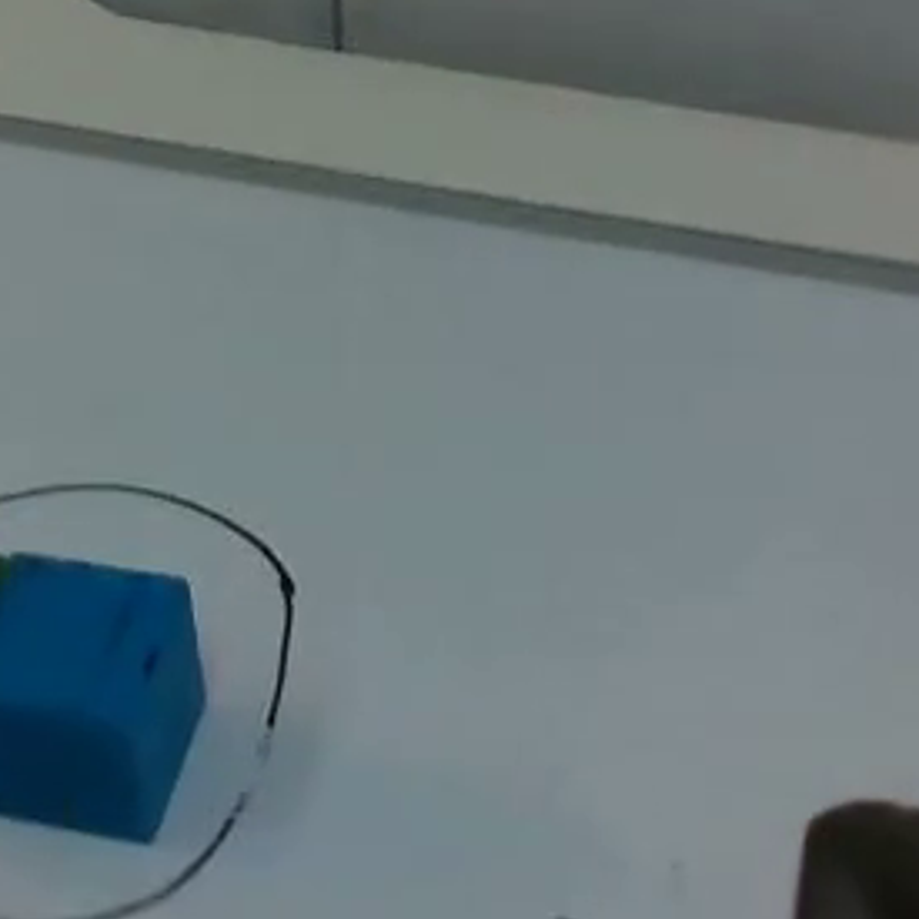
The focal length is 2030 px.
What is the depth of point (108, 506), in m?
0.61
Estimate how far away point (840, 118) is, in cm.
76.7
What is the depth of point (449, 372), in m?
0.64
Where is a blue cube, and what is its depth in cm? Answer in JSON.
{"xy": [78, 696], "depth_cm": 48.2}
